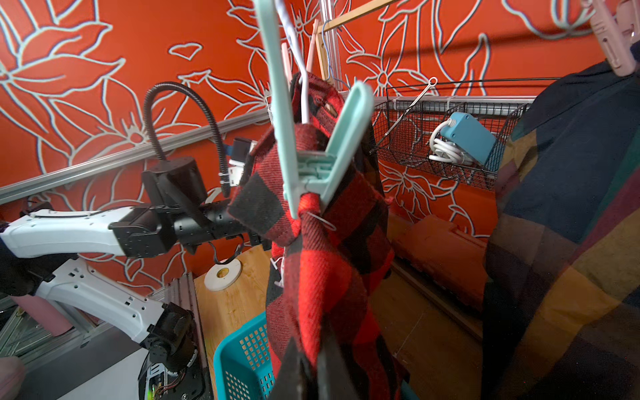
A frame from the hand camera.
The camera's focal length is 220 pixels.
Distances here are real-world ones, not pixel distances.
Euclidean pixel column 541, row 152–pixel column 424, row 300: 16 inches
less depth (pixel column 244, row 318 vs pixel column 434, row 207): pixel column 244, row 318
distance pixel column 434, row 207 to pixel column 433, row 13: 19 inches
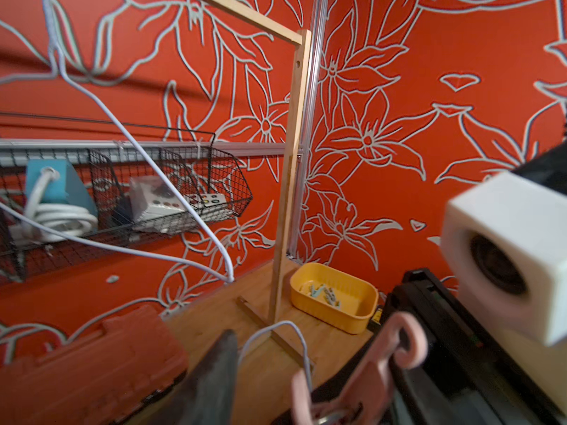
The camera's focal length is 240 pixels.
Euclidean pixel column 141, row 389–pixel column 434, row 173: 30 inches
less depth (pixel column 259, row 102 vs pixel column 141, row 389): pixel column 141, row 389
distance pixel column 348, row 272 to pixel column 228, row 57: 29 inches
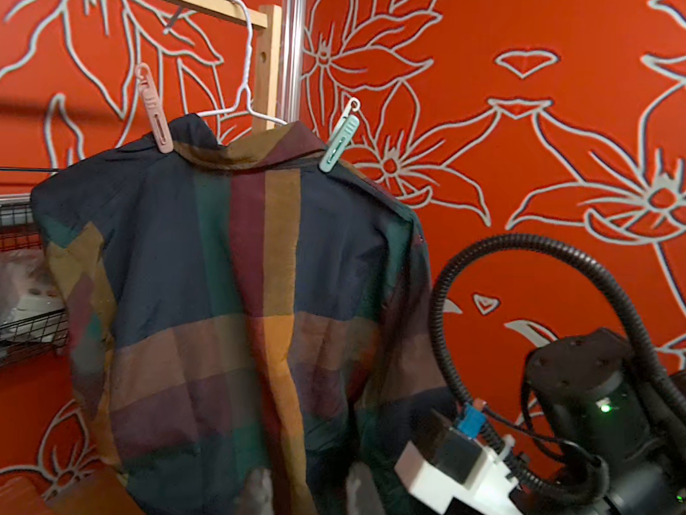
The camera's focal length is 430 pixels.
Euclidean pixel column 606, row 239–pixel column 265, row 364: 21 inches
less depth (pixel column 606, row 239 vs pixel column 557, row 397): pixel column 557, row 397
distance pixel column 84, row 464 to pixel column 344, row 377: 18 inches
